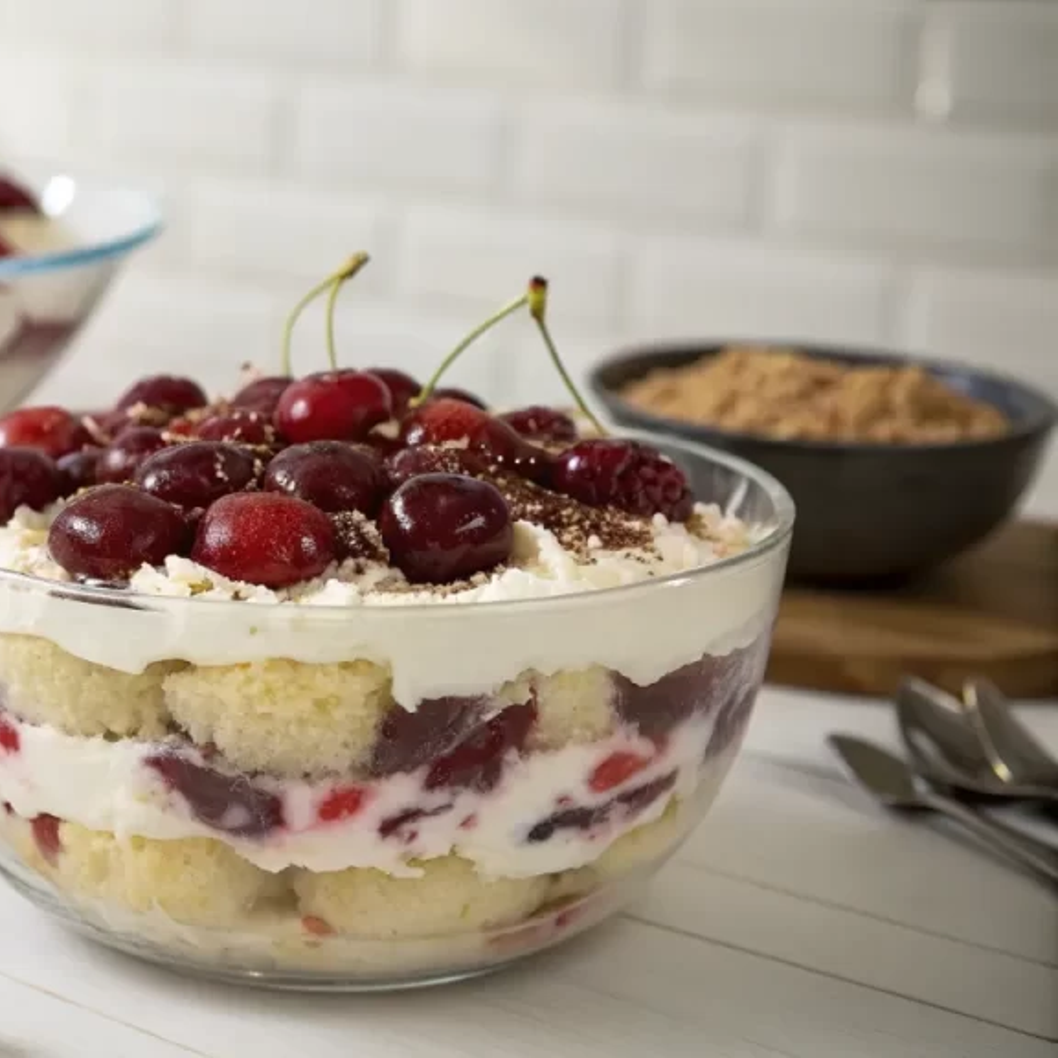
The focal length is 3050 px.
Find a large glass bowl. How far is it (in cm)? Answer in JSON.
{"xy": [322, 748], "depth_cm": 54.5}
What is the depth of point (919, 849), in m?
0.668
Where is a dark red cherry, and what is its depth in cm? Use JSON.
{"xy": [476, 436], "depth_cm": 61.1}
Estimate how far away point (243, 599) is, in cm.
55.0
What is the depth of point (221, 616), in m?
0.539
